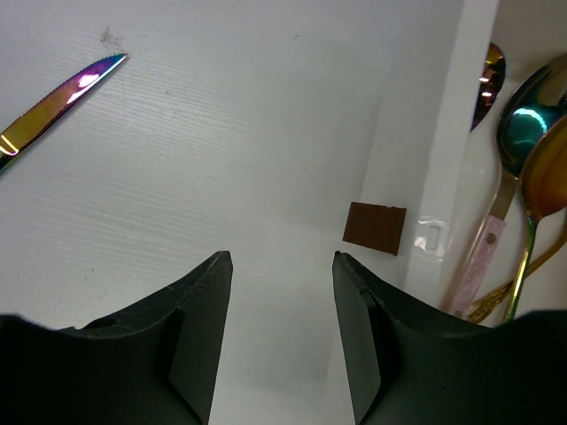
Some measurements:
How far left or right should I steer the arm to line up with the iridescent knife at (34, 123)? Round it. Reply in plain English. Roughly 18 cm to the left for the iridescent knife.
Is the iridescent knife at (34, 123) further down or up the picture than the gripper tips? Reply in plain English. The iridescent knife at (34, 123) is further up in the picture.
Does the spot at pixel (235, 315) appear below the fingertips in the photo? Yes.
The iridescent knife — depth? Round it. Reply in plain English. Roughly 25 cm from the viewpoint.
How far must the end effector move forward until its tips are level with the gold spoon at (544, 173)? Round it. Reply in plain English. Around 5 cm to go.
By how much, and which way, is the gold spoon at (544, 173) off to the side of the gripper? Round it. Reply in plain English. Approximately 14 cm to the right.
